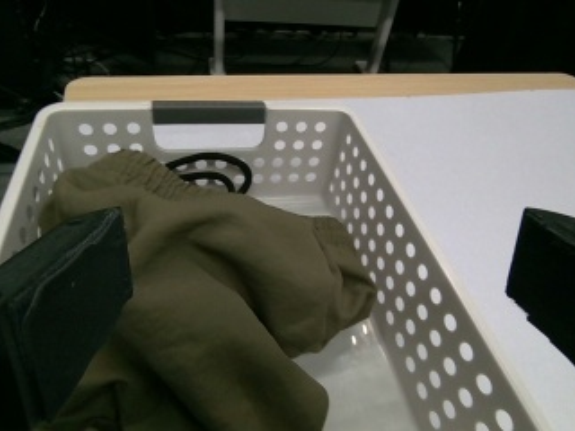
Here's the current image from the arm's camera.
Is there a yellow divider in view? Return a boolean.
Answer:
false
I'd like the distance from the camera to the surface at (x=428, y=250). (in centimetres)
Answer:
Approximately 20.1 cm.
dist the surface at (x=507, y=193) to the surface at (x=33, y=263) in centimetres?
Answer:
Looks like 40.5 cm.
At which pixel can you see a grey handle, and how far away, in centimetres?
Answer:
(x=209, y=112), 26.7 cm
